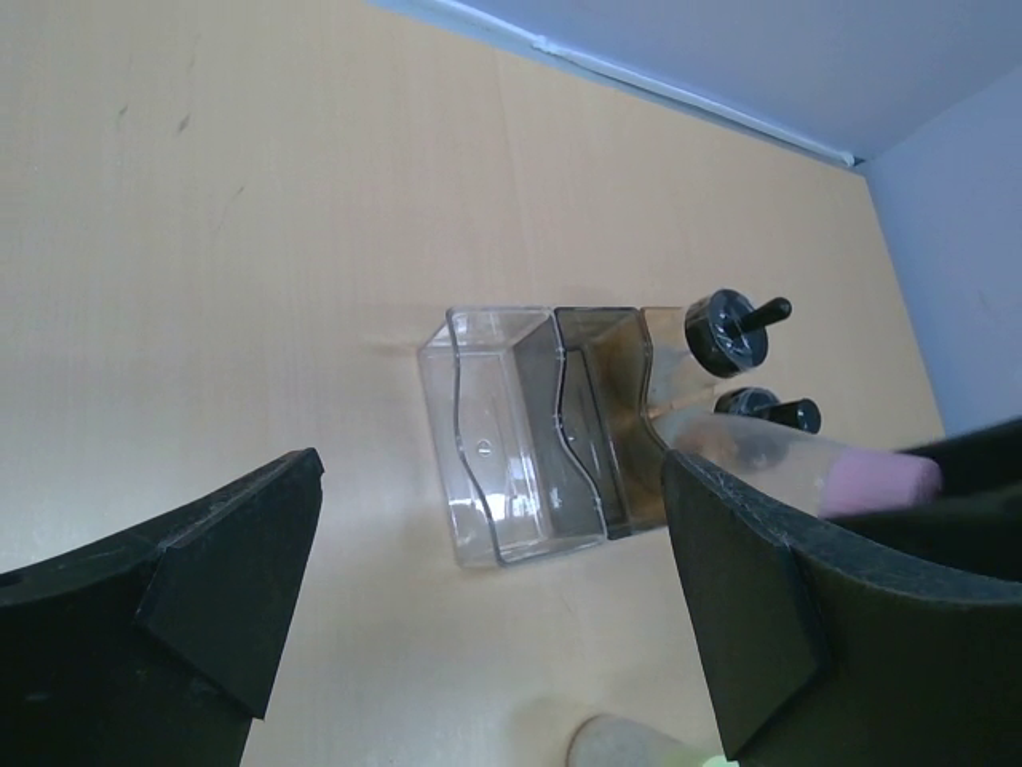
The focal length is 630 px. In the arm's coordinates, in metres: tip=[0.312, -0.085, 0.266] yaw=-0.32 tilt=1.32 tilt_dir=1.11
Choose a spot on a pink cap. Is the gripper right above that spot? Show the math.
Pink cap: pixel (867, 480)
Where the gripper would land: (290, 571)
Gap right in the picture ≈ 0.170 m
Gap up in the picture ≈ 0.018 m
Picture right, in the arm's axes = (cos(yaw), sin(yaw)) = (cos(-0.32), sin(-0.32)) = (0.949, -0.315)
Picture up, in the arm's axes = (-sin(yaw), cos(yaw)) = (0.315, 0.949)
Move = gap right × picture right + gap up × picture up = 0.170 × (0.949, -0.315) + 0.018 × (0.315, 0.949) = (0.167, -0.036) m
Goal = tip + move = (0.312, -0.085) + (0.167, -0.036) = (0.479, -0.121) m
Distance to move = √(0.167² + (-0.036)²) = 0.171 m
Lined up (within 0.02 m)? 0.171 ≥ 0.02, so no
